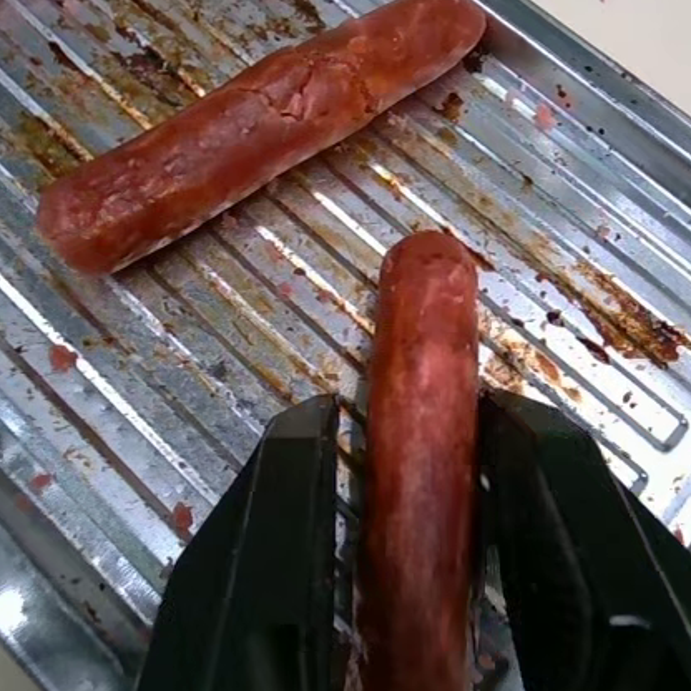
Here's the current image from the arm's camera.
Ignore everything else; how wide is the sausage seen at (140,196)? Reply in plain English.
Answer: Looks like 1.8 centimetres.
